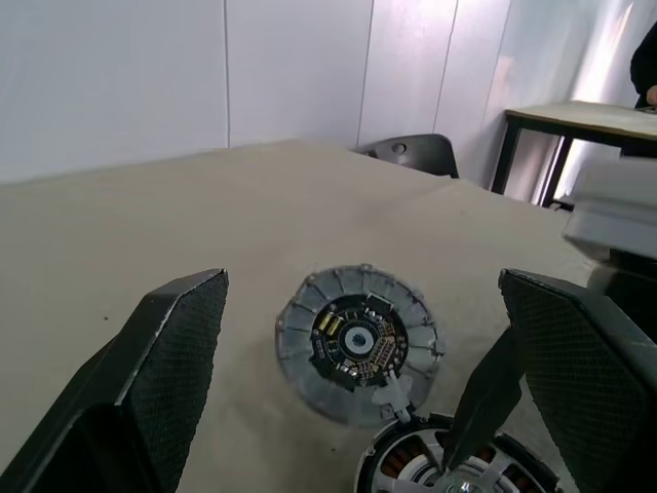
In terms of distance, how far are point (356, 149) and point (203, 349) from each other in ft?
2.916

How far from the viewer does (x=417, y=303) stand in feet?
0.596

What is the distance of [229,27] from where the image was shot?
2.060ft

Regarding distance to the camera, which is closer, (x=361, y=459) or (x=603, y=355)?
(x=603, y=355)

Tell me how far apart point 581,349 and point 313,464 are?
0.470 feet

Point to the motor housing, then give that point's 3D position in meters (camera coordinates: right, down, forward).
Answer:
(357, 342), at (0.013, 0.042, 0.179)

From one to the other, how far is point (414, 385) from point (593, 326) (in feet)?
0.385

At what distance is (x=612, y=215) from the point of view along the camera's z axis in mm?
112

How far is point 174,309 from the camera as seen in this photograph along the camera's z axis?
72mm

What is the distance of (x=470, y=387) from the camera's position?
152 mm

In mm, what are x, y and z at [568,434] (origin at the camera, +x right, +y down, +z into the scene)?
(45, 35, 74)

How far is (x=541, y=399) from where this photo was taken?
83mm

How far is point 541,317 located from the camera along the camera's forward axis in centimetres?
8.4

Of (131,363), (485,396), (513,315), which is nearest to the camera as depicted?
(131,363)

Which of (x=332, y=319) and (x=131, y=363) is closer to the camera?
(x=131, y=363)

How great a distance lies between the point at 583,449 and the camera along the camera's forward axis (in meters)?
0.070

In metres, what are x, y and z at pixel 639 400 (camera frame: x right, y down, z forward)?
(0.045, 0.022, 0.058)

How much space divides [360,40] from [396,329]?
812mm
